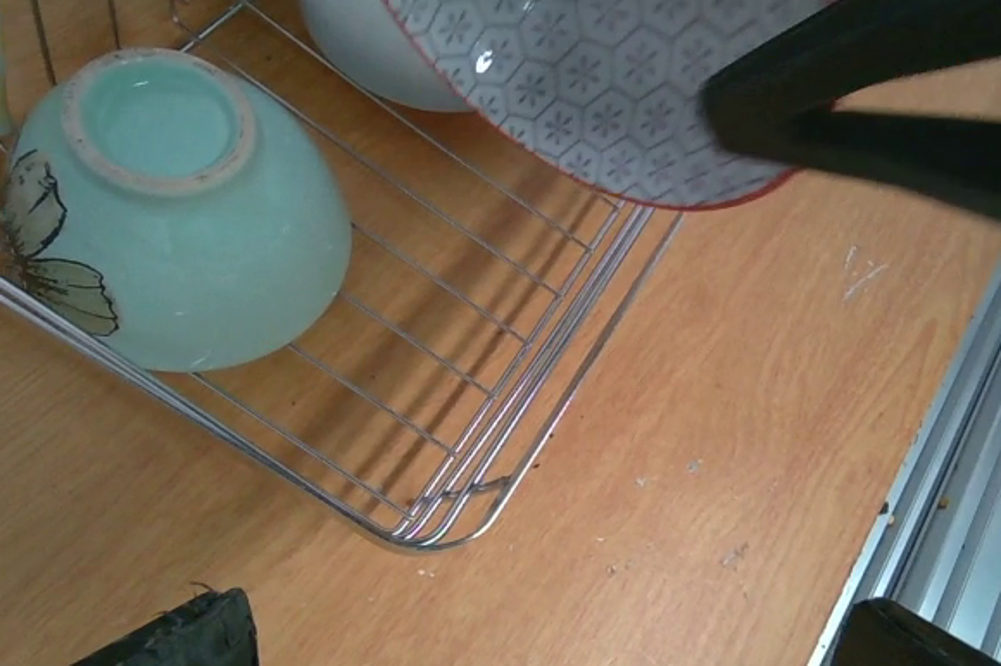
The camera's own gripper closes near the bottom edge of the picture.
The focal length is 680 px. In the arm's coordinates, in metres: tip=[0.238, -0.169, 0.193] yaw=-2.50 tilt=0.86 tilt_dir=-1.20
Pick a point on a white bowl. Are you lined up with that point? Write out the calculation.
White bowl: pixel (356, 30)
Spot straight below the gripper: (403, 646)
Error right in the picture ~ -0.047 m
Error up in the picture ~ 0.241 m
Picture right, in the arm's axes = (cos(yaw), sin(yaw)) = (cos(-2.50), sin(-2.50)) = (-0.801, -0.598)
Picture up, in the arm's axes = (-sin(yaw), cos(yaw)) = (0.598, -0.801)
Move = error right * picture right + error up * picture up = -0.047 * (-0.801, -0.598) + 0.241 * (0.598, -0.801) = (0.182, -0.165) m
Target = tip + move = (0.238, -0.169) + (0.182, -0.165) = (0.420, -0.334) m
Length of the move = sqrt(0.182**2 + (-0.165)**2) = 0.246 m
Lined up (within 0.02 m)? 0.246 >= 0.02, so no
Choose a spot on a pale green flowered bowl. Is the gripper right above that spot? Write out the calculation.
Pale green flowered bowl: pixel (175, 218)
Spot straight below the gripper: (403, 646)
Error right in the picture ~ -0.088 m
Error up in the picture ~ 0.119 m
Picture right, in the arm's axes = (cos(yaw), sin(yaw)) = (cos(-2.50), sin(-2.50)) = (-0.801, -0.598)
Picture up, in the arm's axes = (-sin(yaw), cos(yaw)) = (0.598, -0.801)
Move = error right * picture right + error up * picture up = -0.088 * (-0.801, -0.598) + 0.119 * (0.598, -0.801) = (0.142, -0.043) m
Target = tip + move = (0.238, -0.169) + (0.142, -0.043) = (0.380, -0.212) m
Length of the move = sqrt(0.142**2 + (-0.043)**2) = 0.148 m
Lined up (within 0.02 m)? 0.148 >= 0.02, so no
